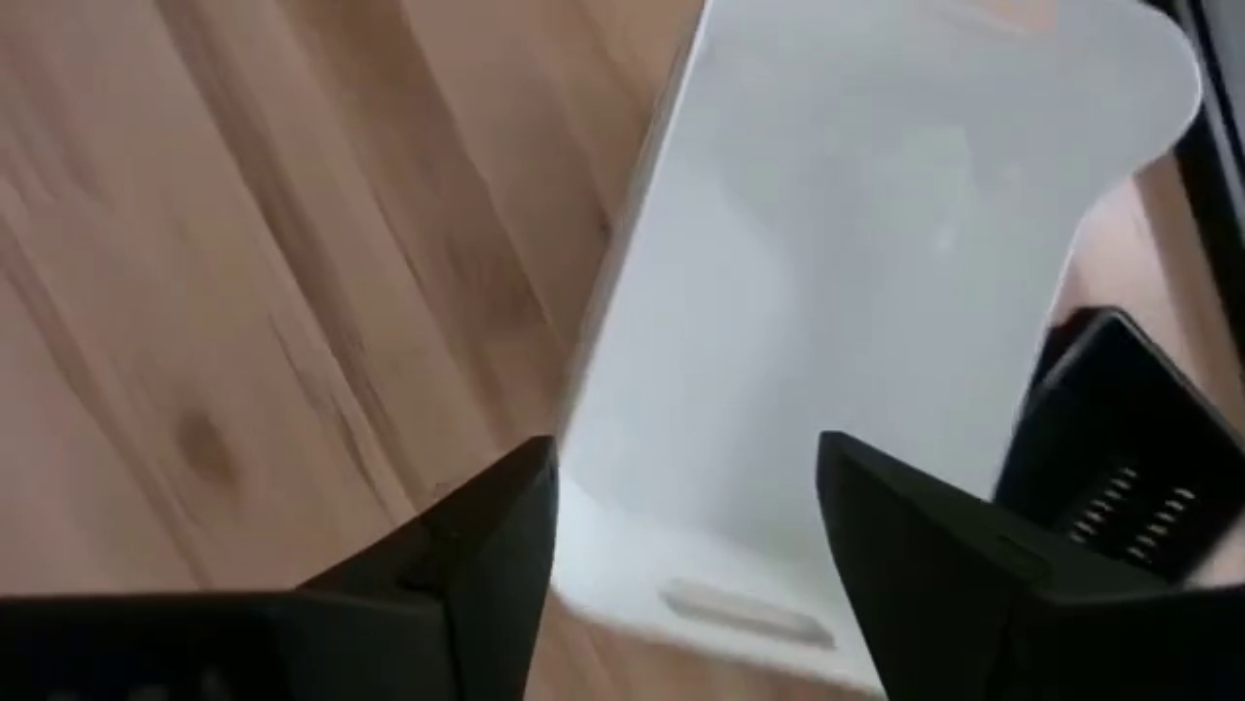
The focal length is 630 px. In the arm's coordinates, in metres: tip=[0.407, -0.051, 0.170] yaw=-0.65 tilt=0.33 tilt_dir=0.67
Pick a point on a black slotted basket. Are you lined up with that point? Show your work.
Black slotted basket: at (1109, 464)
Spot straight below the gripper: (622, 379)
Offset right in the image ≈ 0.240 m
Offset up in the image ≈ -0.043 m
Image right, in the arm's axes = (cos(yaw), sin(yaw)) = (cos(-0.65), sin(-0.65)) = (0.796, -0.605)
Image up, in the arm's axes = (-sin(yaw), cos(yaw)) = (0.605, 0.796)
Move = offset right × image right + offset up × image up = 0.240 × (0.796, -0.605) + (-0.043) × (0.605, 0.796) = (0.165, -0.179) m
New position = tip + move = (0.407, -0.051) + (0.165, -0.179) = (0.572, -0.230) m
Length of the move = √(0.165² + (-0.179)²) = 0.243 m
Lined up (within 0.02 m)? 0.243 ≥ 0.02, so no
